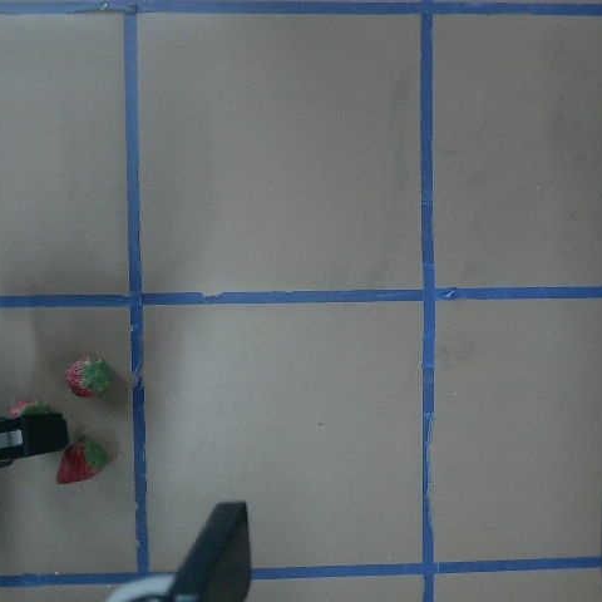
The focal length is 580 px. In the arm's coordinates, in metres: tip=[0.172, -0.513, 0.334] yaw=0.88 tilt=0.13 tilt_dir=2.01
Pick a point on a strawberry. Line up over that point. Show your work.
Strawberry: pixel (84, 458)
Where the gripper would land: (375, 376)
Error right in the image ≈ -0.236 m
Error up in the image ≈ -0.058 m
Image right, in the arm's axes = (cos(yaw), sin(yaw)) = (cos(0.88), sin(0.88)) = (0.637, 0.771)
Image up, in the arm's axes = (-sin(yaw), cos(yaw)) = (-0.771, 0.637)
Move = error right × image right + error up × image up = -0.236 × (0.637, 0.771) + (-0.058) × (-0.771, 0.637) = (-0.106, -0.219) m
Goal = tip + move = (0.172, -0.513) + (-0.106, -0.219) = (0.066, -0.732) m
Length of the move = √((-0.106)² + (-0.219)²) = 0.243 m
Lined up to begin with (within 0.02 m)? 0.243 ≥ 0.02, so no
